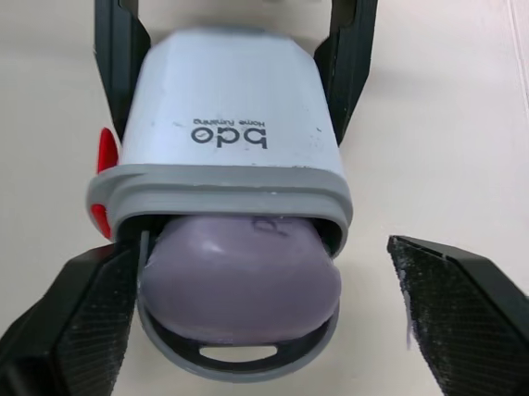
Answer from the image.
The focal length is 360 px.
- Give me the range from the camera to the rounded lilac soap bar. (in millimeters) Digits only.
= 84
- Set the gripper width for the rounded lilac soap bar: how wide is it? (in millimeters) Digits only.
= 31
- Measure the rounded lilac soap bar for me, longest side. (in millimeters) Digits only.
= 47
